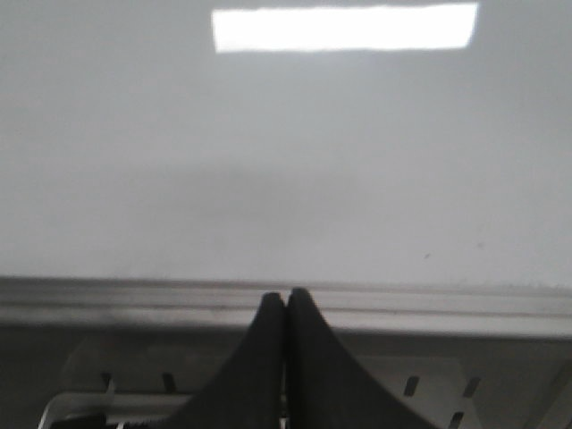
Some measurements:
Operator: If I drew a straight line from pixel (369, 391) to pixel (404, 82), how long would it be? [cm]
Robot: 14.9 cm
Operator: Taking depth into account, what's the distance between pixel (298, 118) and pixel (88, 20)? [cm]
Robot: 10.1 cm
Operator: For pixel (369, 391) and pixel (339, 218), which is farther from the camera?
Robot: pixel (339, 218)
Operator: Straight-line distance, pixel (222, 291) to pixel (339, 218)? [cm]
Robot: 5.7 cm
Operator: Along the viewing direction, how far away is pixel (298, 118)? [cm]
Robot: 18.8 cm
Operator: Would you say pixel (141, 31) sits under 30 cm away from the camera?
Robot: yep
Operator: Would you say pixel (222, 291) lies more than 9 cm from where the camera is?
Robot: yep
